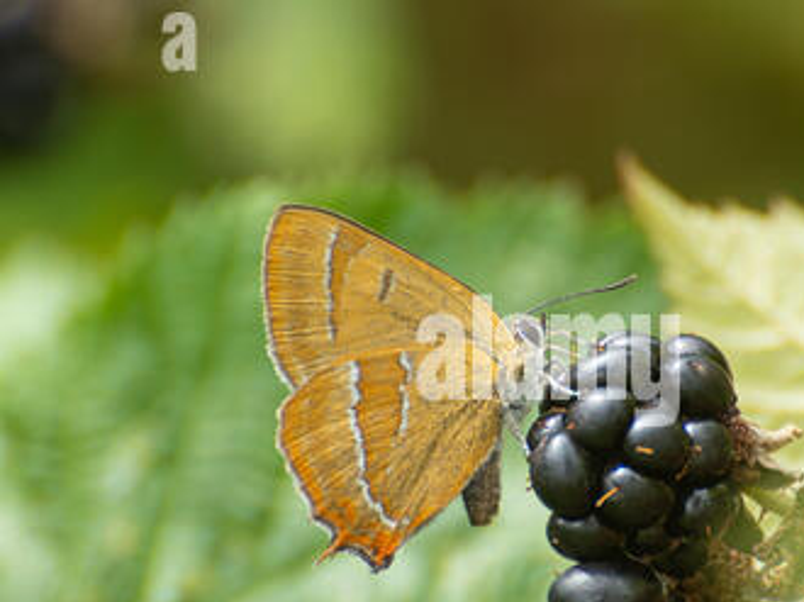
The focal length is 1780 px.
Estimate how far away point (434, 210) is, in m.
0.181
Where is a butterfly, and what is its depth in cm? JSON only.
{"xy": [381, 381], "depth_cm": 12.9}
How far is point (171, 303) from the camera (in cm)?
18.0
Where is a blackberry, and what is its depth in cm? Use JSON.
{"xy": [634, 537], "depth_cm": 11.6}
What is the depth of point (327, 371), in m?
0.127
